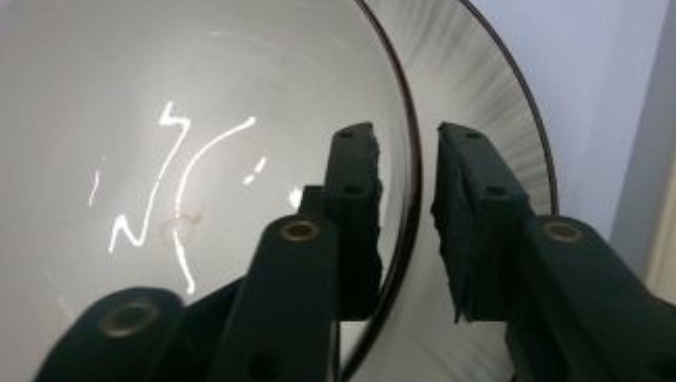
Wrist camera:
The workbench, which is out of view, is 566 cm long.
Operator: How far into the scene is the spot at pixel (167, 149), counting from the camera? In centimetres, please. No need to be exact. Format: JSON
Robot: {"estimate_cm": 18}
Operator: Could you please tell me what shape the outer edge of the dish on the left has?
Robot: Its outer edge is curved, as on a round dish.
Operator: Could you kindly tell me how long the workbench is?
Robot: 566 cm
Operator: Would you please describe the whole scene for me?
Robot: A dark gripper with two jaws reaches in from the bottom of the view, with the rim of a pale, glossy dish between its jaws. A second pale dish with a dark rim sits behind or beneath the first, and a plain pale bluish surface is visible on the right.
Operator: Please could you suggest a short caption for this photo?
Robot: Gripper at a pale dish's rim
